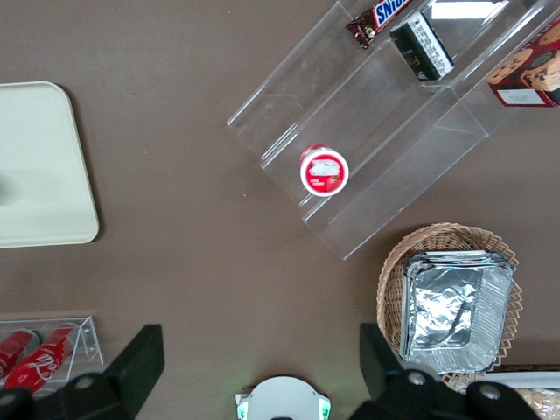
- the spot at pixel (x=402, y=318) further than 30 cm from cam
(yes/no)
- yes
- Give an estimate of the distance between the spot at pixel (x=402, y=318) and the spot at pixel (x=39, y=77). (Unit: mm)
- That's roughly 691 mm.
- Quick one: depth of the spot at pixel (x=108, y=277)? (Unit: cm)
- About 61.5 cm from the camera.
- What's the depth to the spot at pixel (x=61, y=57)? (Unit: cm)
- Approximately 50.7 cm.
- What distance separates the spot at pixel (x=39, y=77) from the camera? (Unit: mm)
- Roughly 515 mm.
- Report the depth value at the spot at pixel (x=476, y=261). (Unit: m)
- 0.518 m from the camera.
